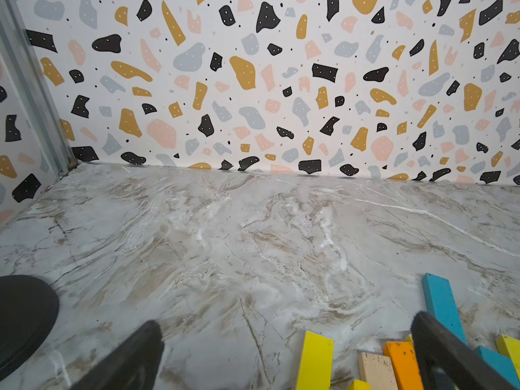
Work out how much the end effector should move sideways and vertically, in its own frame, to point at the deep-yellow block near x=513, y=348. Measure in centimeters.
26.1 cm to the right / 17.4 cm down
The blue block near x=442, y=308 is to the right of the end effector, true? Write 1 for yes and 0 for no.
1
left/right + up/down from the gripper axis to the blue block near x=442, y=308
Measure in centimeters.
20.0 cm to the right / 15.9 cm down
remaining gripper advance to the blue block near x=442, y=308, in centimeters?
about 13.9 cm
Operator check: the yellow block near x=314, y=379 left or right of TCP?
right
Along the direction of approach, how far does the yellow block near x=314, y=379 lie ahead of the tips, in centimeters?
about 6.0 cm
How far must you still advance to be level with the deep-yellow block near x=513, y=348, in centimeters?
about 10.2 cm
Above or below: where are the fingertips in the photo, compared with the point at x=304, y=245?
below
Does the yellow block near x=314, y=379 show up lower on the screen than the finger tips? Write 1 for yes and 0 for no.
1
